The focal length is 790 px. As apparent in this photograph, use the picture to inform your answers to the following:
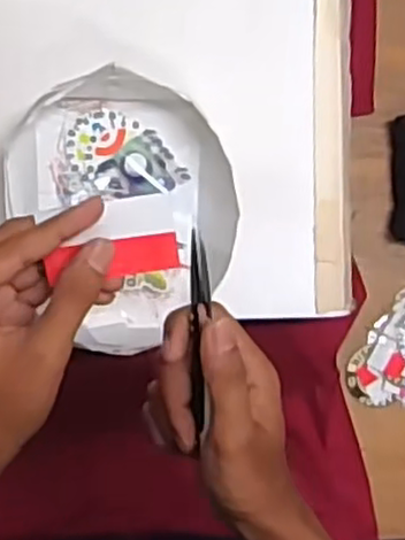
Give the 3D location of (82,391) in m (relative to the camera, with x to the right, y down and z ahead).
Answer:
(-0.118, 0.119, 0.762)

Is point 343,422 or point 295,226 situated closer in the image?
point 295,226

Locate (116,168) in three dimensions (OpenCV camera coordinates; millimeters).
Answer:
(-64, -75, 591)

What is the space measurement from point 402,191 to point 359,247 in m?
0.07

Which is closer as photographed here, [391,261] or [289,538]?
[289,538]

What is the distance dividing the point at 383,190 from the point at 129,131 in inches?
12.53

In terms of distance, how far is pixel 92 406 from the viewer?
0.76 m

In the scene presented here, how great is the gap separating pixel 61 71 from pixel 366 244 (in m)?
0.37

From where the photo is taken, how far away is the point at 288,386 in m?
0.75

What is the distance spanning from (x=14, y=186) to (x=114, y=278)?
178mm

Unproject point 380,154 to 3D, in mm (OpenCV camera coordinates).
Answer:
(179, -116, 808)

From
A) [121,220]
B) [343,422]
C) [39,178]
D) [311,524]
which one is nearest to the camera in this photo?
[121,220]

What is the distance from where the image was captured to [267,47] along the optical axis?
0.63 metres

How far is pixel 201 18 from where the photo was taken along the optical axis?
2.043 ft

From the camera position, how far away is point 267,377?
435 millimetres

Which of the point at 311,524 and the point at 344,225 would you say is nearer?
the point at 311,524

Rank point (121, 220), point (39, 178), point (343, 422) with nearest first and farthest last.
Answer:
1. point (121, 220)
2. point (39, 178)
3. point (343, 422)

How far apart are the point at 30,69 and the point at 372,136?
36.4 cm

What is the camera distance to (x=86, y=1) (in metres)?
0.61

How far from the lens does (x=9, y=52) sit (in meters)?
0.60

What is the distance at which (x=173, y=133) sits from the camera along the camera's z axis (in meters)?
0.60

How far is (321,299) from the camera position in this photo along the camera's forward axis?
0.62m

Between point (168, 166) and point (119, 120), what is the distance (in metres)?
0.05
